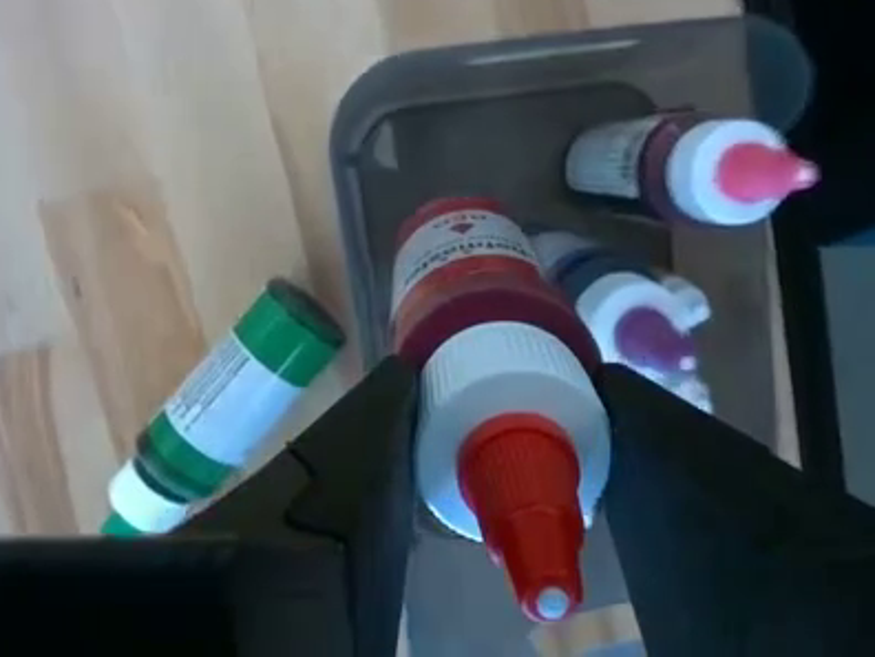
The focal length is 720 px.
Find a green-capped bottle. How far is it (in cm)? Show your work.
Pixel: (224, 403)
Edges: (178, 389), (251, 453)
Apparent size = sqrt((251 - 178)**2 + (453 - 389)**2) = 97 px
True size ~ 3.3 cm
Depth = focal length * true size / apparent size = 720 * 3.3 / 97 = 24.5 cm
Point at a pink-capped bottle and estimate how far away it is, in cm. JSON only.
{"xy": [688, 171], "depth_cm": 18.7}
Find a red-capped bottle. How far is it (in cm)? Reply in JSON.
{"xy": [489, 392], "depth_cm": 9.0}
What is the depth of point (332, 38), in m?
0.259
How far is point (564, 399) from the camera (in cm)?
9.0
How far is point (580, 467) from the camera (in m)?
0.089
